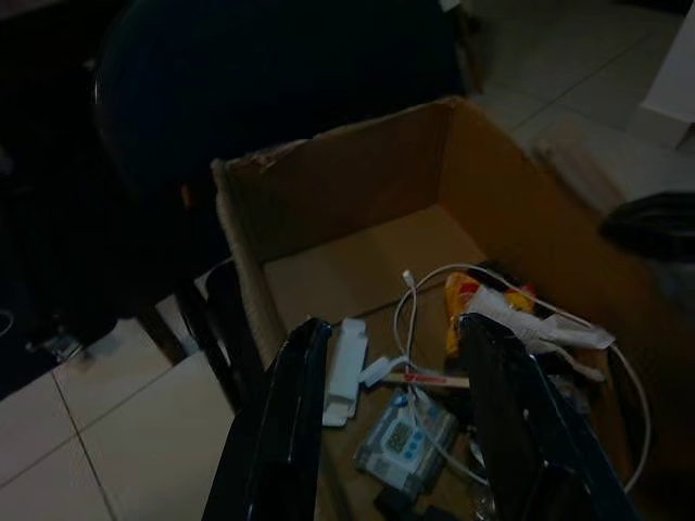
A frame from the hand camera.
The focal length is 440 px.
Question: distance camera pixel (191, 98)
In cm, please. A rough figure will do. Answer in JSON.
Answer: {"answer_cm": 45}

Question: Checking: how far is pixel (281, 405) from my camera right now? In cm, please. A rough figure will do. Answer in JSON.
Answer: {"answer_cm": 8}

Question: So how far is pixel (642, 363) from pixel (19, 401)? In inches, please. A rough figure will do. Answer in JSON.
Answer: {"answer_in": 44}

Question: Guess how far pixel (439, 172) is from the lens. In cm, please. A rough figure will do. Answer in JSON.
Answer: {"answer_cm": 60}

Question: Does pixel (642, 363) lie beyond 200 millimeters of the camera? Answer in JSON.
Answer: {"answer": true}

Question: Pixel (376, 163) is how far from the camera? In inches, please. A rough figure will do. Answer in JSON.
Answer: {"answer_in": 22}

